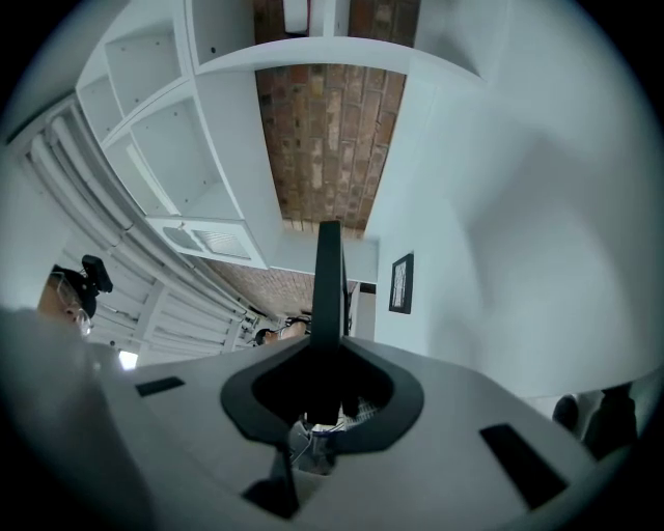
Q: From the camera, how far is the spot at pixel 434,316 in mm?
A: 252 millimeters
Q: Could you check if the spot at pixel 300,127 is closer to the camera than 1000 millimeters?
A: yes
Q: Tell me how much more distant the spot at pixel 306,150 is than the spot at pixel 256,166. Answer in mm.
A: 78 millimeters
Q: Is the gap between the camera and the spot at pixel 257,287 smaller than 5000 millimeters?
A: yes
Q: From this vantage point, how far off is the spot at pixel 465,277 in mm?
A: 192 millimeters
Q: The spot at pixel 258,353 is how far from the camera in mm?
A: 76 millimeters
